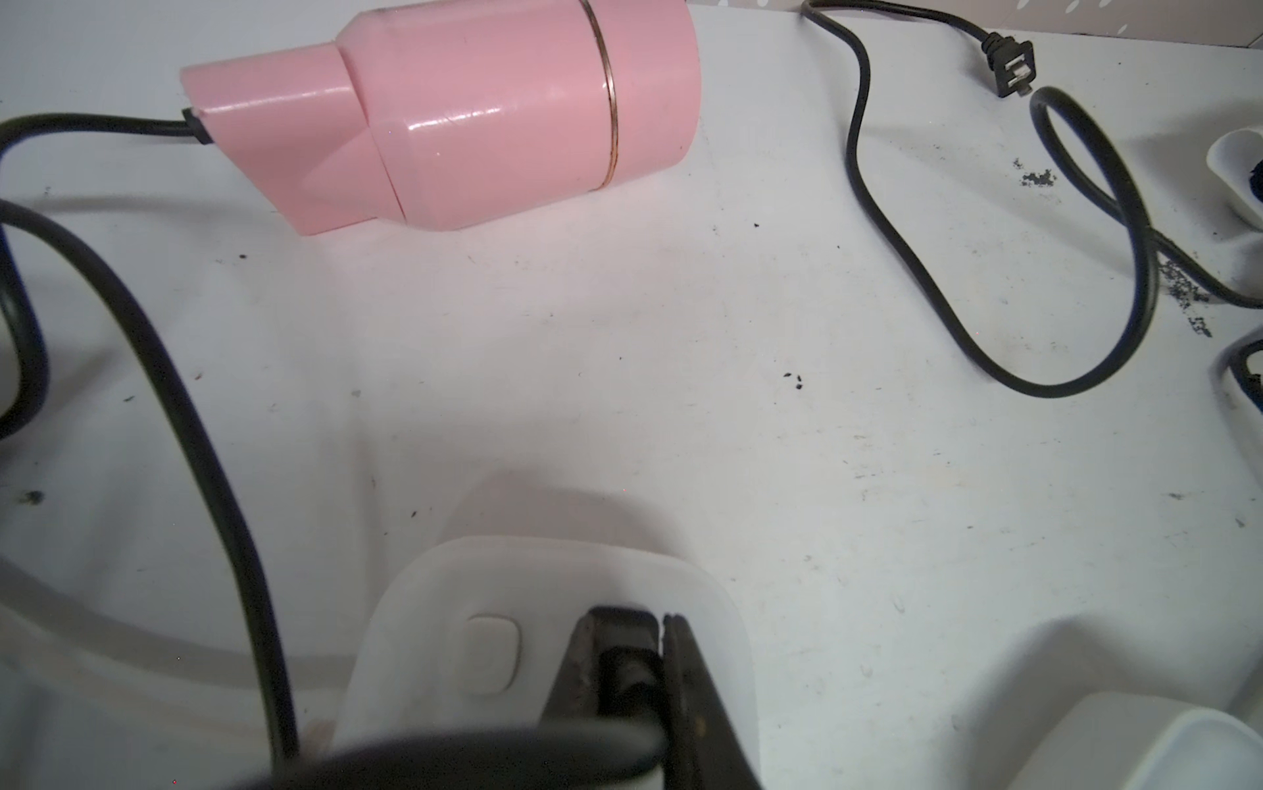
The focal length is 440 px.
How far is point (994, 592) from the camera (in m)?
0.16
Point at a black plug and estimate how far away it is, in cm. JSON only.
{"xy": [1010, 58], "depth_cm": 27.2}
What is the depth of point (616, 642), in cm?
8.4
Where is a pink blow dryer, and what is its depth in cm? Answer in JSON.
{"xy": [467, 110], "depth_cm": 14.3}
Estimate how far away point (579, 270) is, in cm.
18.8
